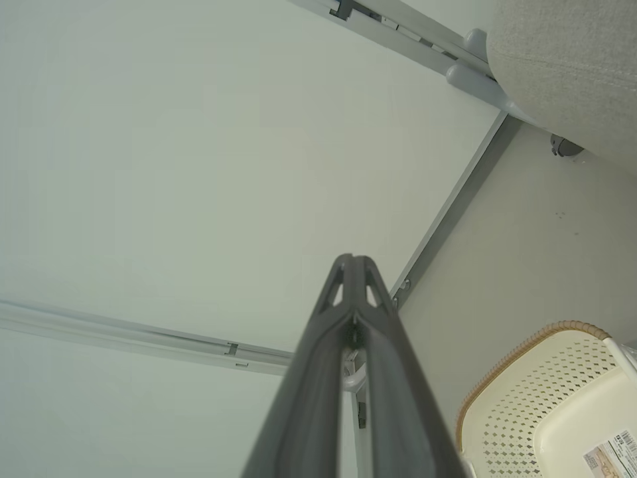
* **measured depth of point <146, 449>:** 79 centimeters.
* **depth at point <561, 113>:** 31 centimeters.
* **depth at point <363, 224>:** 91 centimeters.
